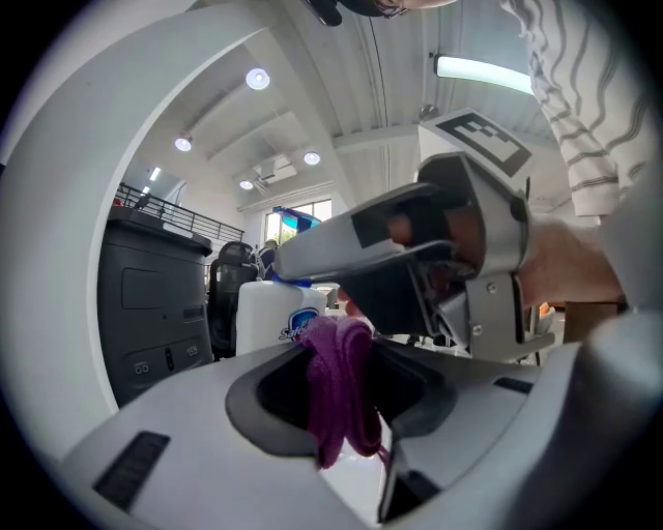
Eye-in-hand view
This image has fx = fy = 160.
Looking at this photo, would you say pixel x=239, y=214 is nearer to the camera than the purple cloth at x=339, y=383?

no

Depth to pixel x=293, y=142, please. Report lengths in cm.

413.9 centimetres

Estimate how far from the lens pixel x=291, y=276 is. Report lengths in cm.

10.8 centimetres

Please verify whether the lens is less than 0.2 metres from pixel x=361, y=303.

yes

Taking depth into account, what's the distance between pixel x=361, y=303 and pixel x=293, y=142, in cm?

571.9 centimetres

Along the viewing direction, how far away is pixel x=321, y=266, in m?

0.100 metres

